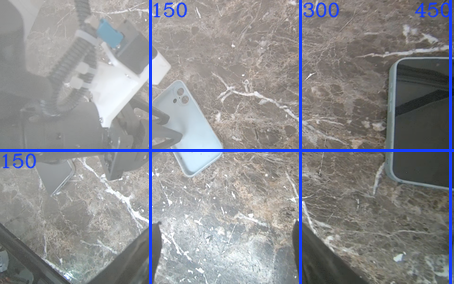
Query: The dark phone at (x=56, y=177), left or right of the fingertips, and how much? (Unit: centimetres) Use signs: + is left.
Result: 33.7
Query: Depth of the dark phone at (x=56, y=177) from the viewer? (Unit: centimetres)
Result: 31.6
